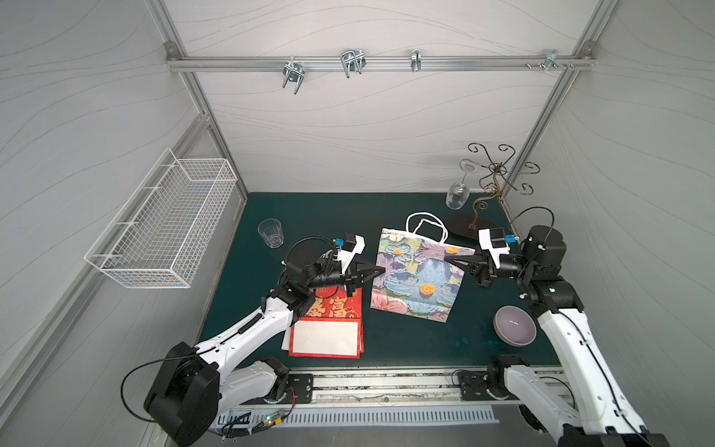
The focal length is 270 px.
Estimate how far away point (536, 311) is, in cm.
52.0
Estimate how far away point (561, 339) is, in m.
0.469
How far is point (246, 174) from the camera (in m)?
1.183
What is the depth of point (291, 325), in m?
0.582
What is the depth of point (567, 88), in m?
0.884
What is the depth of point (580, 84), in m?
0.853
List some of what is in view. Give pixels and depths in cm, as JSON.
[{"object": "wine glass", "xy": [457, 194], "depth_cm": 94.8}, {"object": "pink bowl", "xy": [513, 325], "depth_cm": 84.6}]
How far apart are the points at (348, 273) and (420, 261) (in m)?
0.174
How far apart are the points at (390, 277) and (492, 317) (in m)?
0.404
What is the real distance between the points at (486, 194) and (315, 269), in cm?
66.6
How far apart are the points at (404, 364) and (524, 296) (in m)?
0.432
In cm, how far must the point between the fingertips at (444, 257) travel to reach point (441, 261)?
2.1
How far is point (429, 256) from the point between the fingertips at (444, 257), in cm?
3.4
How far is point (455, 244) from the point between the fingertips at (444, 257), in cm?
4.9
